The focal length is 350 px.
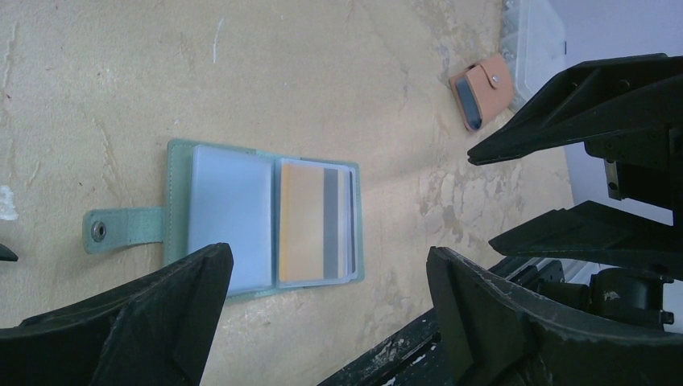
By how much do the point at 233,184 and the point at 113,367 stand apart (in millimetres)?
164

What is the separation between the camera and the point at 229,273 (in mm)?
148

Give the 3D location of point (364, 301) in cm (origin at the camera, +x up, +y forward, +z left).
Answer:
(-9.6, 31.2, -1.7)

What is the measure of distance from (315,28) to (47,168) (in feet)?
0.739

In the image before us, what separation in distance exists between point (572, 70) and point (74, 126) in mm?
288

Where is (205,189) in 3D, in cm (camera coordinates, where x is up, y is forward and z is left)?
(0.3, 21.7, 8.8)

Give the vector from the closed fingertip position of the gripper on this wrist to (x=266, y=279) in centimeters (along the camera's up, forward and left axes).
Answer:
(-3.4, 9.3, 4.8)

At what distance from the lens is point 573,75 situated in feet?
0.665

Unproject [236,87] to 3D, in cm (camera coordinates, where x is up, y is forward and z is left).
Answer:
(7.9, 25.5, 8.1)

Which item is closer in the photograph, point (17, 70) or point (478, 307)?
point (478, 307)

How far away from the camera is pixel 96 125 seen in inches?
7.81

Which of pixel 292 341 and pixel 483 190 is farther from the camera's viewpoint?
pixel 483 190

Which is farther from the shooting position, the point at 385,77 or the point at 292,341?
the point at 385,77

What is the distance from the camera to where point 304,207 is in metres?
0.262

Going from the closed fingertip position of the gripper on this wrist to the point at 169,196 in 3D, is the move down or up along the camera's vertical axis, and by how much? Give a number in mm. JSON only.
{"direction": "up", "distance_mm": 23}

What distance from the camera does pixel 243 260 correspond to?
232 millimetres

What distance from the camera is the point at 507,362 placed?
0.078 meters

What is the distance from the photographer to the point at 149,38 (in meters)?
0.221

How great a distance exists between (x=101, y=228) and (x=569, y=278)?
2.207 feet

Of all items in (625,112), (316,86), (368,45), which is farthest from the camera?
(368,45)

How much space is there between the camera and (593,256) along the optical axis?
198 millimetres

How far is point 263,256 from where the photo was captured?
0.242 metres

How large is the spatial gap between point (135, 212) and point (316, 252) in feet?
0.402

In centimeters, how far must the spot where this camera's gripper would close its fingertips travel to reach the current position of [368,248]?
17.8

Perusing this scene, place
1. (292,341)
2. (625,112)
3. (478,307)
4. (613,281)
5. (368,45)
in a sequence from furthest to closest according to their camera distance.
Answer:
(613,281), (368,45), (292,341), (625,112), (478,307)

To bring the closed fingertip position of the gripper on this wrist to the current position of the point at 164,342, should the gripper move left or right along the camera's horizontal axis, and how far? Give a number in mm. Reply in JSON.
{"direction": "left", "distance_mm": 42}

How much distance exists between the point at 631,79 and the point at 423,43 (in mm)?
263
